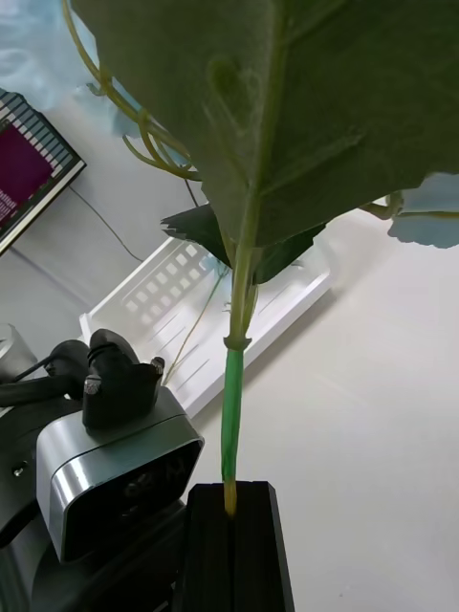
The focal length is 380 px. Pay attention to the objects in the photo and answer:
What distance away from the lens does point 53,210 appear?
1.904m

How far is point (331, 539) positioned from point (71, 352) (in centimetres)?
30.1

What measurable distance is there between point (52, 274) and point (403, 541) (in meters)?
2.078

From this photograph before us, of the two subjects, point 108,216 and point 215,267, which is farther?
point 108,216

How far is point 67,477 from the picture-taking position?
0.296 ft

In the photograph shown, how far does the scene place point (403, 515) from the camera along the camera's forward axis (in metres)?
0.339

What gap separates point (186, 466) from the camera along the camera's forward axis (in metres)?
0.115

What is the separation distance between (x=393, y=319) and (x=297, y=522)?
0.258m

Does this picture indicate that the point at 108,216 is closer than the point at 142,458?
No

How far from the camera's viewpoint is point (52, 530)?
10.4 centimetres

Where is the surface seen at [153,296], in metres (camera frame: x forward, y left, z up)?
(0.710, 0.134, 0.020)

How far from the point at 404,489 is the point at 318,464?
8.8 cm

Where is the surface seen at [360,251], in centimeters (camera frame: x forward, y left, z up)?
(56.0, -20.3, 8.4)

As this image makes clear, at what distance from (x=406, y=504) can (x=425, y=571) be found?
0.051 meters

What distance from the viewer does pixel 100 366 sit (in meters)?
0.098

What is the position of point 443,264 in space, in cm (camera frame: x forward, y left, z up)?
(47.1, -27.6, 5.4)

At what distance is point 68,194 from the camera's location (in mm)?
1897

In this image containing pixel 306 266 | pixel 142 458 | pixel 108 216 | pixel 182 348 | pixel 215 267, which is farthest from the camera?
pixel 108 216

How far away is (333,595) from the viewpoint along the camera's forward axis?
1.090ft

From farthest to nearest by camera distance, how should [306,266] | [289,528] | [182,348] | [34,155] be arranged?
[34,155]
[182,348]
[306,266]
[289,528]

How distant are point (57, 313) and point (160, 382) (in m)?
2.267

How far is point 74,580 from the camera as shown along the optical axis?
0.395ft
